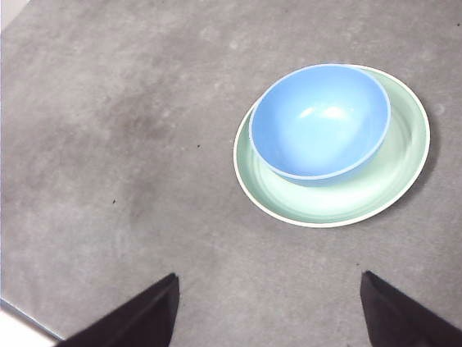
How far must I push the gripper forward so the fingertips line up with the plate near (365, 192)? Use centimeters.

24.3 centimetres

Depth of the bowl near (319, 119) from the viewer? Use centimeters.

43.0 centimetres

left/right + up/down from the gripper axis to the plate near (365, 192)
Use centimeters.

9.7 centimetres right, then 5.9 centimetres down

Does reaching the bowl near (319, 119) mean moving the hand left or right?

right

